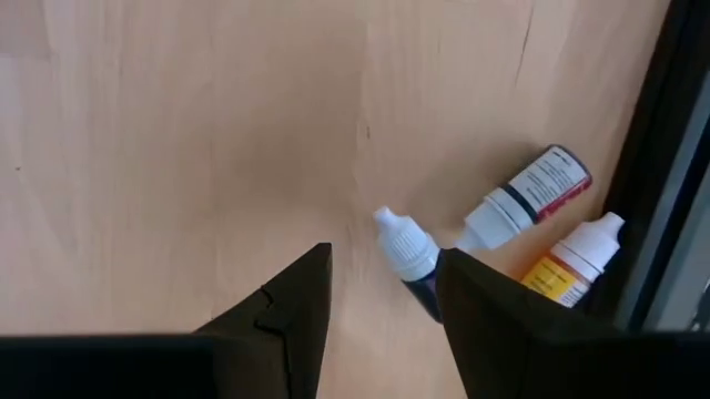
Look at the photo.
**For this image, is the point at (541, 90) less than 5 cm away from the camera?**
No

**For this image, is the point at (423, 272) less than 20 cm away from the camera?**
Yes

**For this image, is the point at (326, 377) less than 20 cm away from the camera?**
Yes

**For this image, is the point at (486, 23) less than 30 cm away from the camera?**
Yes

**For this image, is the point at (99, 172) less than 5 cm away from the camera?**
No

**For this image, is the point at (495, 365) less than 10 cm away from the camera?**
Yes

